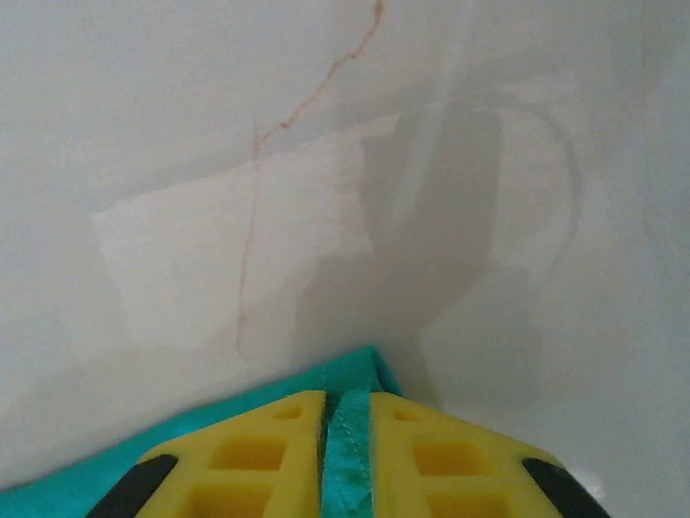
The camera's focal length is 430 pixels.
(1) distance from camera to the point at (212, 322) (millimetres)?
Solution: 103
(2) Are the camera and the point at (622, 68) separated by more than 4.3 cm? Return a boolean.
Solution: True
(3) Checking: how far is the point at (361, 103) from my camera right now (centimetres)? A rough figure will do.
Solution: 9
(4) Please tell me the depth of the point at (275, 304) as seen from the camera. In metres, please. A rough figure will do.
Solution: 0.10
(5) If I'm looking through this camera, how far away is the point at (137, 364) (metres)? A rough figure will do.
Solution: 0.11
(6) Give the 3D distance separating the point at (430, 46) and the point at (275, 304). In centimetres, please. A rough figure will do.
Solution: 6
